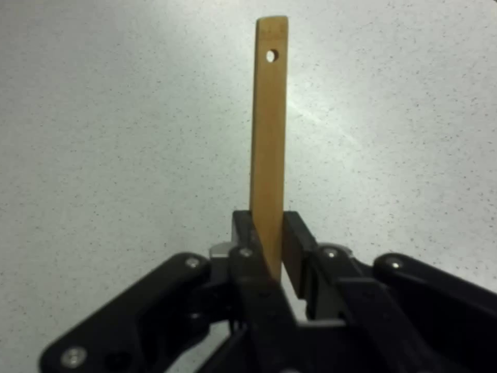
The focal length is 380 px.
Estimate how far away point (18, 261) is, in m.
0.362
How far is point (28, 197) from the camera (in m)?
0.383
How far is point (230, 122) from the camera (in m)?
0.365
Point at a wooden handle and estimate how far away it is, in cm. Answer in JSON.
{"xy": [269, 99], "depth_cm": 15.9}
